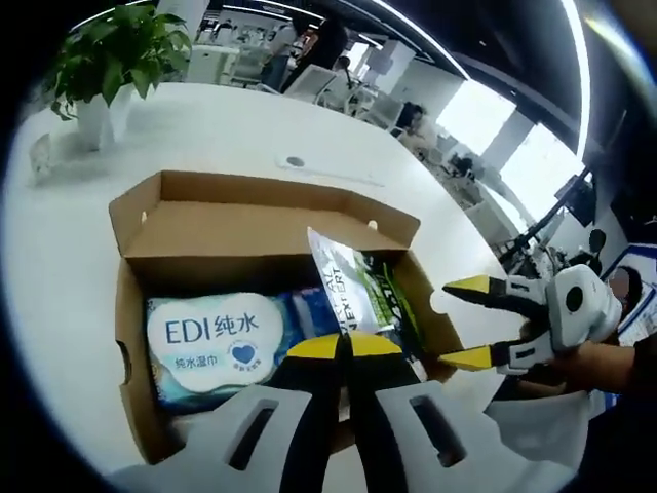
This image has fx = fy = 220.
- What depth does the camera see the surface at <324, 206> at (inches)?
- 13.7 in
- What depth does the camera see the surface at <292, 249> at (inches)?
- 7.2 in
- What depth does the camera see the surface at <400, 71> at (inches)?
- 185.5 in
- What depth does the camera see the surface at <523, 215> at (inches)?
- 122.7 in
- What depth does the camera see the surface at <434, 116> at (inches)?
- 176.5 in
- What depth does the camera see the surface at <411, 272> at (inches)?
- 9.7 in
